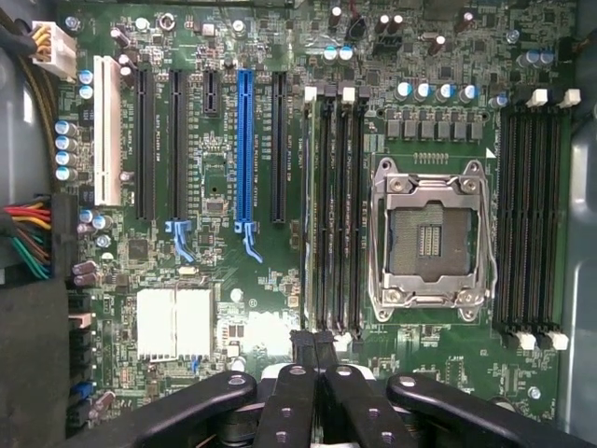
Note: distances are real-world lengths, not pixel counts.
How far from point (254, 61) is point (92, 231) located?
0.473ft

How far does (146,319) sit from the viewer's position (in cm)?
22.0

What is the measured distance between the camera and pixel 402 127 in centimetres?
22.7

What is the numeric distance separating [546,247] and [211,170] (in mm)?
219

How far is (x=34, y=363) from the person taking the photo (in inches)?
7.07

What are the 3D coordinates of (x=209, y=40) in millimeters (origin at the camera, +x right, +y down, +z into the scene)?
(-54, -116, 225)

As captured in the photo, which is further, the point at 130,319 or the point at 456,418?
the point at 130,319

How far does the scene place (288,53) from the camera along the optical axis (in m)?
0.227

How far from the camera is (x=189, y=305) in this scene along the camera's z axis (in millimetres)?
223

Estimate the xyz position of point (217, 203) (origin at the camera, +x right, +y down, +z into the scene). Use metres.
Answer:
(-0.050, -0.016, 0.229)

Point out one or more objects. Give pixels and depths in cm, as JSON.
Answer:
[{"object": "CPU socket", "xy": [431, 234], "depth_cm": 23.2}, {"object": "motherboard", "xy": [234, 281], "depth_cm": 23.2}]

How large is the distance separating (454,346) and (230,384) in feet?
0.618

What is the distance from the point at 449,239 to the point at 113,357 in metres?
0.226

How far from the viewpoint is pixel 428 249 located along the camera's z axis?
0.762ft

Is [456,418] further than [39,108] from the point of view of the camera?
No

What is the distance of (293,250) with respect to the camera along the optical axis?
232 mm

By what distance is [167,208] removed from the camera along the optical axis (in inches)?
8.98

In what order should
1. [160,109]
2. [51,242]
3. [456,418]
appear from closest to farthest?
1. [456,418]
2. [51,242]
3. [160,109]
